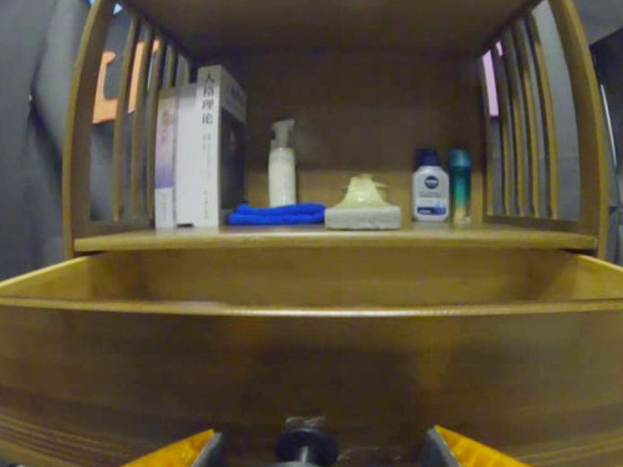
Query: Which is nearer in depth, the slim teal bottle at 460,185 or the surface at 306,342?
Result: surface at 306,342
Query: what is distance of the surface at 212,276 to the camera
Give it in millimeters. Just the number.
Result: 388
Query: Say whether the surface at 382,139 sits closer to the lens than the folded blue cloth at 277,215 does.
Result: No
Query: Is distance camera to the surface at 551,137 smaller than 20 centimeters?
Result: No
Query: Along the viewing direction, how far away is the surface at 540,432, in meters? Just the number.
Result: 0.132
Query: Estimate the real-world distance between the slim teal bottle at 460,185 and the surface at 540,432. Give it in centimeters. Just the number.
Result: 58.3
